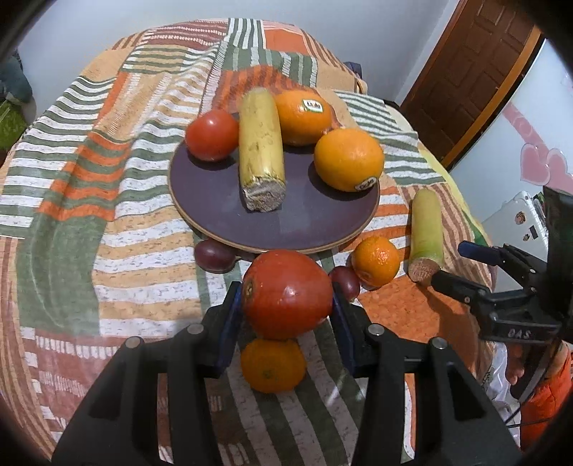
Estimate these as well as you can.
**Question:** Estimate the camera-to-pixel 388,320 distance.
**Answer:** approximately 14.2 centimeters

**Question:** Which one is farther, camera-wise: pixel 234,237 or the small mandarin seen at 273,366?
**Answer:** pixel 234,237

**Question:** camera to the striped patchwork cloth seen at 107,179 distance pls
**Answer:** approximately 16.1 centimeters

